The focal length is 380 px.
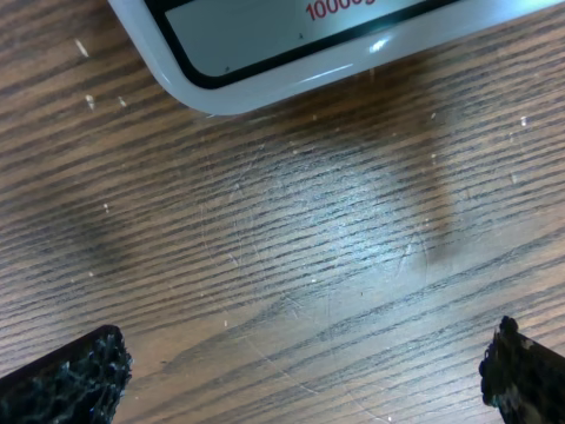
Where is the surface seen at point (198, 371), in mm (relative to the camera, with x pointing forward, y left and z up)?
(137, 29, -56)

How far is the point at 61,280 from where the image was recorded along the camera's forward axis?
4.53 inches

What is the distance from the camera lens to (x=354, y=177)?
0.095 m

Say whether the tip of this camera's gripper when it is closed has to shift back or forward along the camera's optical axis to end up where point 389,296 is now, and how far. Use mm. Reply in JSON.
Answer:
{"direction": "forward", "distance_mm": 21}

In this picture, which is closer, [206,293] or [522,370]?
[522,370]

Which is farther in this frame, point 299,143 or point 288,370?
point 288,370

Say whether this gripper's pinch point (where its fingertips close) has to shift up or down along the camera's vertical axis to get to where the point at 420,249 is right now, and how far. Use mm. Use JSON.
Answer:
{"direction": "up", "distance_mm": 23}

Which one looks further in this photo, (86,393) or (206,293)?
(206,293)

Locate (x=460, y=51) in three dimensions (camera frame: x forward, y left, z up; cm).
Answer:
(7.8, -3.8, 3.4)

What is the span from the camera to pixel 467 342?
12.7 cm

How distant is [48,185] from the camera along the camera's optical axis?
0.098 metres

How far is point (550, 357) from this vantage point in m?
0.072

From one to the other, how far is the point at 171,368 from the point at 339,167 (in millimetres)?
94

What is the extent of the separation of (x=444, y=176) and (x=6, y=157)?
4.16 inches

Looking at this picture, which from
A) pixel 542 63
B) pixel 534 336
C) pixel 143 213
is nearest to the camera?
pixel 542 63

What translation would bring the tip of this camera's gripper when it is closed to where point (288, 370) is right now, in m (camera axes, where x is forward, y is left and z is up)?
(0.041, 0.005, -0.022)

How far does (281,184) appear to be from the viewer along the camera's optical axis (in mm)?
97

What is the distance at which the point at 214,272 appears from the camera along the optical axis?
0.369 feet

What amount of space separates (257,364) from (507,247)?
3.55 inches

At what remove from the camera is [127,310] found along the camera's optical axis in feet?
0.397

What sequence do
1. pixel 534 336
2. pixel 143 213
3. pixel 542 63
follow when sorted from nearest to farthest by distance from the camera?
pixel 542 63, pixel 143 213, pixel 534 336

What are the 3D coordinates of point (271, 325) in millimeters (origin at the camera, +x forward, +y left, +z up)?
(124, 3, -37)

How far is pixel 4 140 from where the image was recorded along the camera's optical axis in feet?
0.303

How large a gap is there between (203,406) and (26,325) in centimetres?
6.7

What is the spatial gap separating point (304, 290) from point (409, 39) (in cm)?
7.6

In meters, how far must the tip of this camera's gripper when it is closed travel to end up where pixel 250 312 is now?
0.031

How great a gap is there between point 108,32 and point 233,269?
65 millimetres
